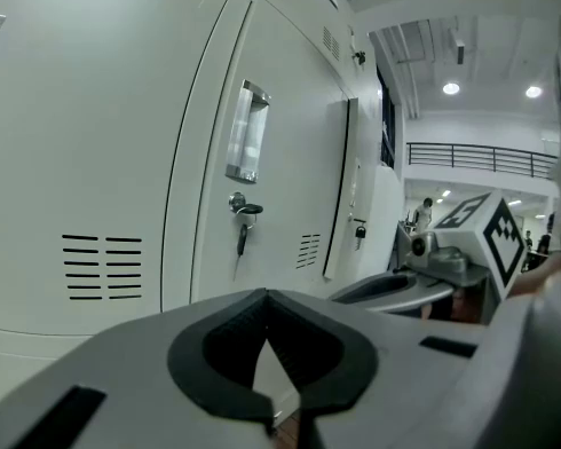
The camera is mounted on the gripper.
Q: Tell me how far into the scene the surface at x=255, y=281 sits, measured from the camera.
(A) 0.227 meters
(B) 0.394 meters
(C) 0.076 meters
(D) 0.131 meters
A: A
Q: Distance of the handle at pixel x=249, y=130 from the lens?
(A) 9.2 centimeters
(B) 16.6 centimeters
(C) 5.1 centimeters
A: B
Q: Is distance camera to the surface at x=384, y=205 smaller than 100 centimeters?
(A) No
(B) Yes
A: B
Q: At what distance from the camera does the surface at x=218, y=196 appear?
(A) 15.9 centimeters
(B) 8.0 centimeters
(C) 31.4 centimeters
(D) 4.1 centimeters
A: A
